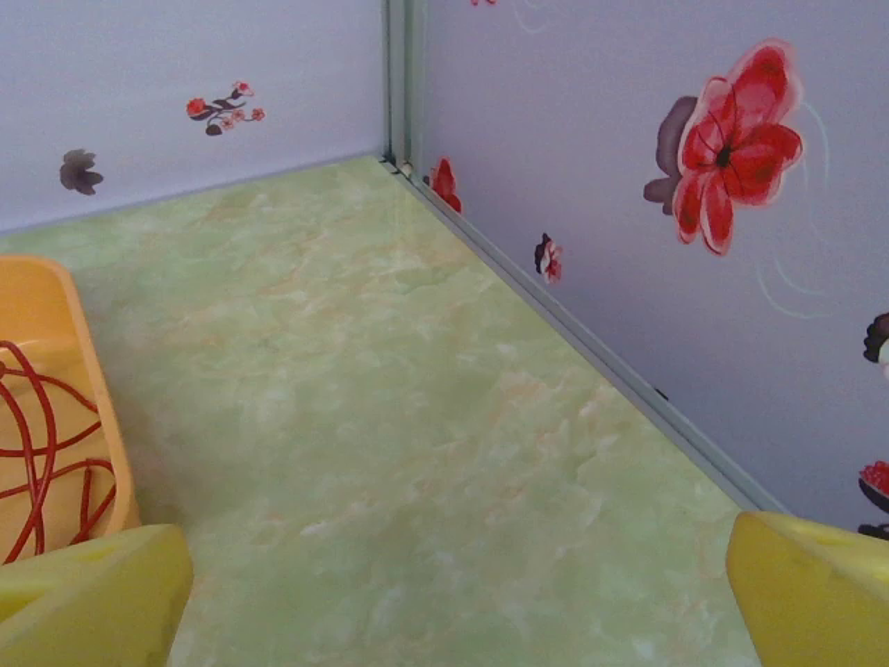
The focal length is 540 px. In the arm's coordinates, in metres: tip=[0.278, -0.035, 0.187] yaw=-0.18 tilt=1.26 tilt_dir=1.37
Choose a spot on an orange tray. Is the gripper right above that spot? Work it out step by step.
Orange tray: pixel (42, 313)
Spot straight below the gripper: below the image
Offset right in the image ≈ -0.253 m
Offset up in the image ≈ 0.215 m
Image right, in the arm's axes = (cos(yaw), sin(yaw)) = (cos(-0.18), sin(-0.18)) = (0.984, -0.179)
Image up, in the arm's axes = (-sin(yaw), cos(yaw)) = (0.179, 0.984)
Move = offset right × image right + offset up × image up = -0.253 × (0.984, -0.179) + 0.215 × (0.179, 0.984) = (-0.210, 0.257) m
New position = tip + move = (0.278, -0.035) + (-0.210, 0.257) = (0.068, 0.222) m
Length of the move = √((-0.210)² + 0.257²) = 0.332 m
Lined up (within 0.02 m)? 0.332 ≥ 0.02, so no
